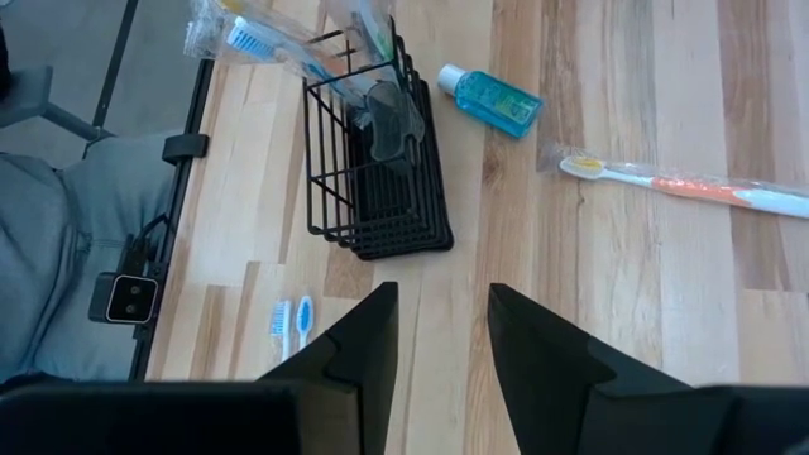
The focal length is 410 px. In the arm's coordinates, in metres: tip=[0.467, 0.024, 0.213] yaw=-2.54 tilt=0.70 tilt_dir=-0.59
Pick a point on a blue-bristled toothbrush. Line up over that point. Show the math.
Blue-bristled toothbrush: at (305, 321)
Where the gripper would land: (505, 330)
Error right in the picture ≈ -0.167 m
Error up in the picture ≈ 0.009 m
Picture right, in the arm's axes = (cos(yaw), sin(yaw)) = (cos(-2.54), sin(-2.54)) = (-0.824, -0.566)
Picture up, in the arm's axes = (-sin(yaw), cos(yaw)) = (0.566, -0.824)
Move = error right × picture right + error up × picture up = -0.167 × (-0.824, -0.566) + 0.009 × (0.566, -0.824) = (0.143, 0.087) m
Goal = tip + move = (0.467, 0.024) + (0.143, 0.087) = (0.610, 0.111) m
Distance to move = √(0.143² + 0.087²) = 0.167 m
Lined up before the move (within 0.02 m)? 0.167 ≥ 0.02, so no
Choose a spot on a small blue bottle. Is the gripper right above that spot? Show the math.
Small blue bottle: at (496, 101)
Where the gripper would land: (505, 330)
Error right in the picture ≈ 0.007 m (measured parallel to the ground, though from here the point appears left of the landing spot)
Error up in the picture ≈ 0.182 m
Picture right, in the arm's axes = (cos(yaw), sin(yaw)) = (cos(-2.54), sin(-2.54)) = (-0.824, -0.566)
Picture up, in the arm's axes = (-sin(yaw), cos(yaw)) = (0.566, -0.824)
Move = error right × picture right + error up × picture up = 0.007 × (-0.824, -0.566) + 0.182 × (0.566, -0.824) = (0.097, -0.154) m
Goal = tip + move = (0.467, 0.024) + (0.097, -0.154) = (0.564, -0.130) m
Distance to move = √(0.097² + (-0.154)²) = 0.182 m
Lined up (within 0.02 m)? 0.182 ≥ 0.02, so no
